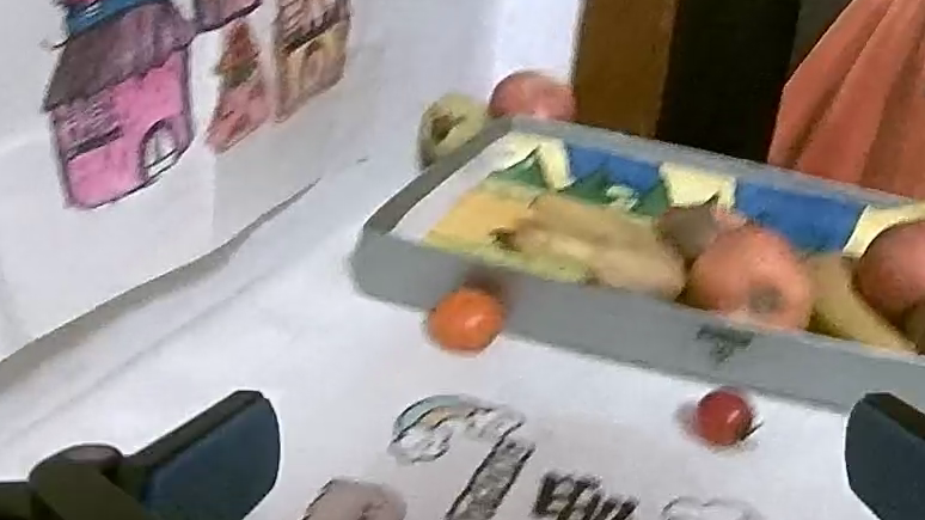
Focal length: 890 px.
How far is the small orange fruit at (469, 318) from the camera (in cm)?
41.0
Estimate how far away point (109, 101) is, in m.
0.300
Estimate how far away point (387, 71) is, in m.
0.546
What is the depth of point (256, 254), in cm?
43.2
